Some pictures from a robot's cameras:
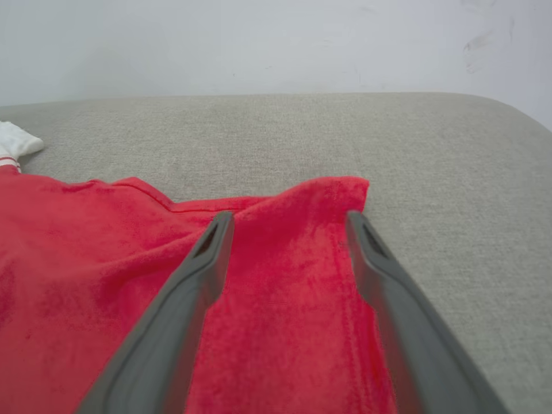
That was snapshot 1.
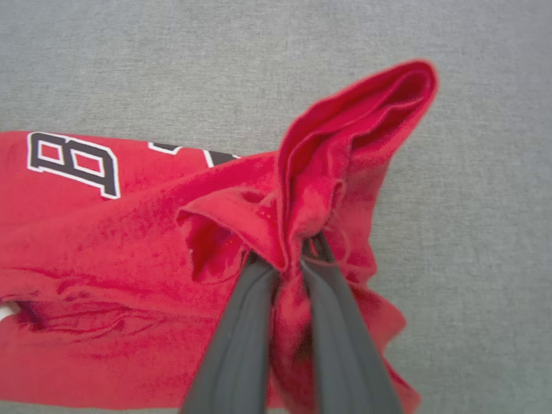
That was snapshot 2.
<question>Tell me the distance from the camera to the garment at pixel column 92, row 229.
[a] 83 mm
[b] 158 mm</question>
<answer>b</answer>
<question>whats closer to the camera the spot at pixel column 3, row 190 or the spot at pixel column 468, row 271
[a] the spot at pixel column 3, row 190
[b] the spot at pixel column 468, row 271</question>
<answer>b</answer>
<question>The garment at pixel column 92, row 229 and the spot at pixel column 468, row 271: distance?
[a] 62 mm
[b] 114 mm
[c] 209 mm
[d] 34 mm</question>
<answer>c</answer>
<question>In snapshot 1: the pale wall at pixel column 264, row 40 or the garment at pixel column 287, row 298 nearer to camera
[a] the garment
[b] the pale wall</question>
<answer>a</answer>
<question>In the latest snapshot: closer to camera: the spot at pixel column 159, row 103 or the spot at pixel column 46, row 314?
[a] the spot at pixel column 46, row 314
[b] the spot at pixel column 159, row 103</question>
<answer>a</answer>
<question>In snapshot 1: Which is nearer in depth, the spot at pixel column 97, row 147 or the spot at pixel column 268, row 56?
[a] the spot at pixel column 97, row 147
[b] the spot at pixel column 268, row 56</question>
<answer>a</answer>
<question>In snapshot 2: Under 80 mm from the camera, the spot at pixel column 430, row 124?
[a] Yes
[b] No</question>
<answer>b</answer>
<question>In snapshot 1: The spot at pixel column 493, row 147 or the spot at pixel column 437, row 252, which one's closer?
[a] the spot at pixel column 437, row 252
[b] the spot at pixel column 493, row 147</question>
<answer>a</answer>
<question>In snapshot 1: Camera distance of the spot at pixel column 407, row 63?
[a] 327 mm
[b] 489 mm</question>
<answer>b</answer>
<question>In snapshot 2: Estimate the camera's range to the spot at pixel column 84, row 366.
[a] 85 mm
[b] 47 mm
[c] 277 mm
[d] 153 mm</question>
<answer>d</answer>
